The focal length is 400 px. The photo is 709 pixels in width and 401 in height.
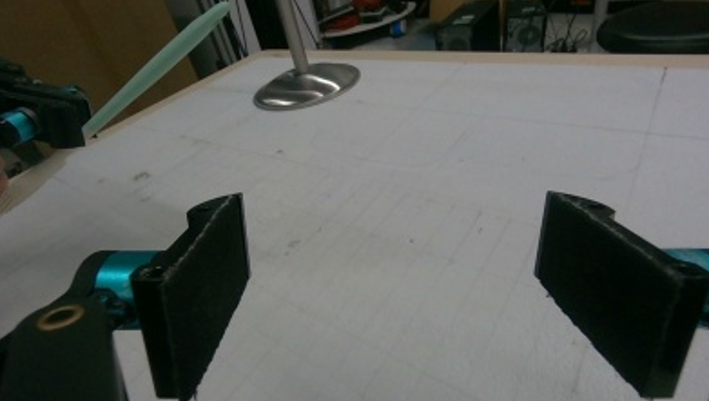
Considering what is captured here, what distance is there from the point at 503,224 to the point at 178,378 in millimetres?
229

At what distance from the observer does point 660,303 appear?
64 mm

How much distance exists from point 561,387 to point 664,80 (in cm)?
33.1

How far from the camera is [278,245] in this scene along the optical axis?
0.928 ft

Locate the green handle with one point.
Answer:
[153,69]

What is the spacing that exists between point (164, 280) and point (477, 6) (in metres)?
2.136

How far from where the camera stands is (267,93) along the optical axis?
523 millimetres

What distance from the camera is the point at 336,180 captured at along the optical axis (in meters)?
0.335

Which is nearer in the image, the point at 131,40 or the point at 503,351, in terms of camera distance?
the point at 503,351

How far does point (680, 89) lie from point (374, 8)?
312.0cm

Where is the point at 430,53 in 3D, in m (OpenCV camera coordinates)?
(0.106, -0.204, 0.547)

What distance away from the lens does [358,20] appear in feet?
10.199

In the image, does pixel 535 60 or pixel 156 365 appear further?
pixel 535 60

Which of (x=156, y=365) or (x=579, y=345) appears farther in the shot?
(x=579, y=345)

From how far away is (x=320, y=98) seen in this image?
48.3 centimetres

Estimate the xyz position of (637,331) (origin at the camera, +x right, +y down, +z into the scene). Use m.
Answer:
(0.050, 0.023, 0.070)

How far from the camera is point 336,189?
12.82 inches

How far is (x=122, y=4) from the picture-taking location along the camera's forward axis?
174.2 centimetres
